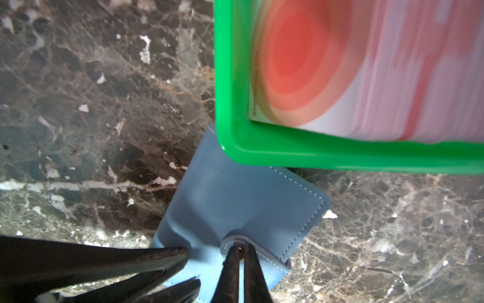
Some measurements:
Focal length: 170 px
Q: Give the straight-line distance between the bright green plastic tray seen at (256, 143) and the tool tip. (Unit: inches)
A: 2.5
